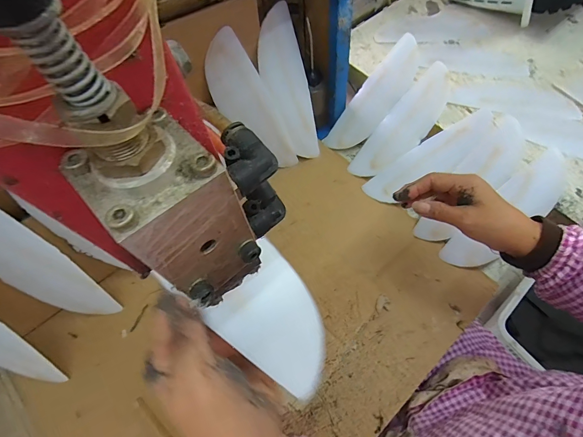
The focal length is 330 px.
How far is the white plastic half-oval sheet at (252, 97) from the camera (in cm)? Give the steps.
Endpoints: (216, 33), (284, 167)
Physical span ≈ 21.3 cm
Span in the image = √((284 - 216)² + (167 - 33)²) = 150 px
Depth = focal length · physical span / span in the image = 330 · 21.3 / 150 = 46.9 cm
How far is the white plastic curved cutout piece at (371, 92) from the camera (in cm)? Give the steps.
Endpoints: (416, 41), (331, 149)
Physical span ≈ 23.4 cm
Span in the image = √((416 - 331)² + (149 - 41)²) = 137 px
Depth = focal length · physical span / span in the image = 330 · 23.4 / 137 = 56.4 cm
